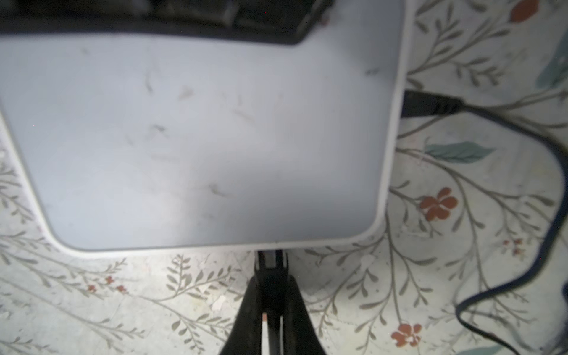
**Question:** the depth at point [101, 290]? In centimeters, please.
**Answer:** 9.4cm

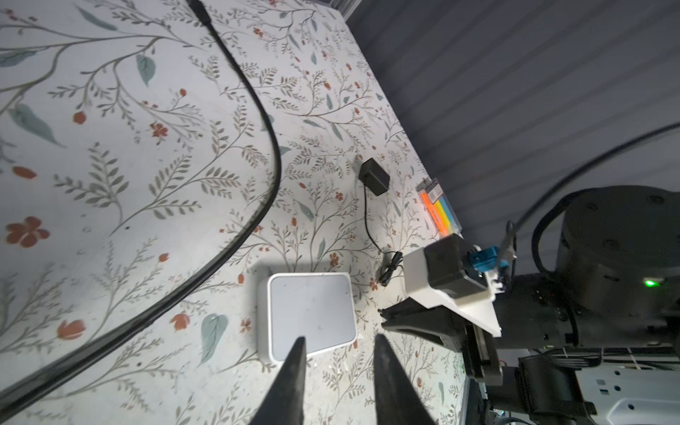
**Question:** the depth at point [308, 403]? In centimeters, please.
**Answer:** 22.3cm

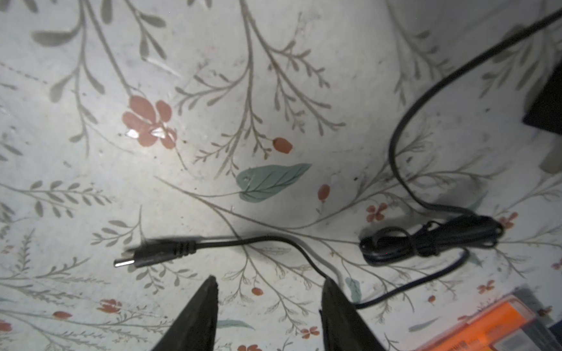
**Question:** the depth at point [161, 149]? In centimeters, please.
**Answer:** 8.1cm

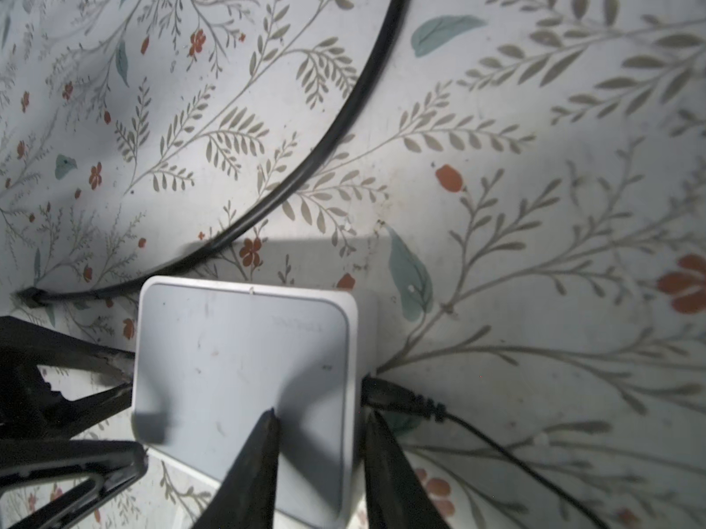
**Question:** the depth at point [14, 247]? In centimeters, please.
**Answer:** 21.9cm

